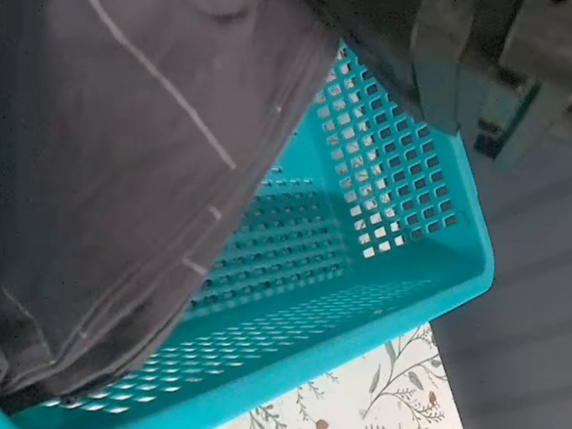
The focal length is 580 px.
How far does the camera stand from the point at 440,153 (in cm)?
40.5

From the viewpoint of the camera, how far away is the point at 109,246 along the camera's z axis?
0.156 meters

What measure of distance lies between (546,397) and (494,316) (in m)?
0.086

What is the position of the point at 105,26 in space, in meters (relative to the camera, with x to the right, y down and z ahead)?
(-0.036, -0.036, 0.139)

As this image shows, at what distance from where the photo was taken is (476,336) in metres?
0.544

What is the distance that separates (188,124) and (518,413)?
0.490m

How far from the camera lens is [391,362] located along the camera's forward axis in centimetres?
45.0

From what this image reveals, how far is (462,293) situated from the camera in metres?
0.352

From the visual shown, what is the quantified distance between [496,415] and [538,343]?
8.5cm

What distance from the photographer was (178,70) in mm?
142

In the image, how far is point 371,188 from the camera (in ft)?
1.433

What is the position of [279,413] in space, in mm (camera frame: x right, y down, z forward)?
(-2, 117, 357)

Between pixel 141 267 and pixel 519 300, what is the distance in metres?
0.443

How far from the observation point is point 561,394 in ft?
1.607

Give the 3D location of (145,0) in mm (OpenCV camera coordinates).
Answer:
(-28, -41, 139)

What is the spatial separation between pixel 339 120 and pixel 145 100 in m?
0.321

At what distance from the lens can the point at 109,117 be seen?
0.144 m

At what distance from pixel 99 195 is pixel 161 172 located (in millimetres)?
16
